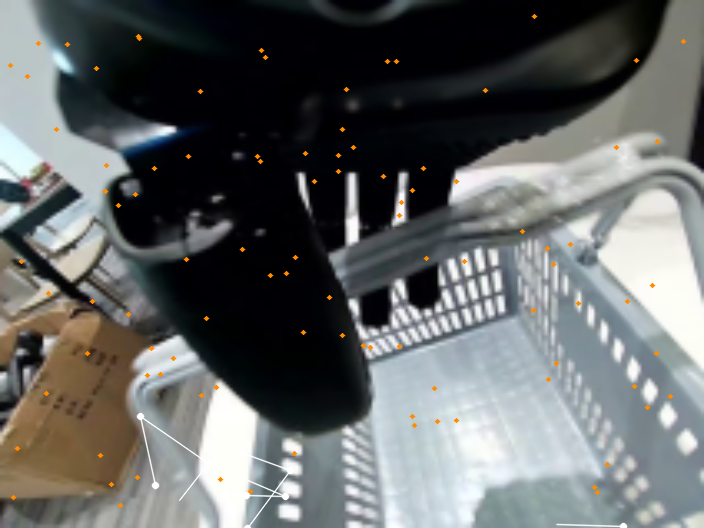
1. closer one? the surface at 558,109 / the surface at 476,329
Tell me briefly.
The surface at 558,109, by the look of it.
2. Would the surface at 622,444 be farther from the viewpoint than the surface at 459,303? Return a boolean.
false
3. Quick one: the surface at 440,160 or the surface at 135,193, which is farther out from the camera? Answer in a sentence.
The surface at 440,160, it's more distant.
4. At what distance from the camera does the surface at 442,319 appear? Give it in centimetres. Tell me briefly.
41.0cm.
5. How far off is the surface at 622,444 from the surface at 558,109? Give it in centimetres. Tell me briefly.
Just about 27.9cm.
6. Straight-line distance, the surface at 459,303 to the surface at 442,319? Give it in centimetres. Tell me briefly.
Somewhere around 3.0cm.
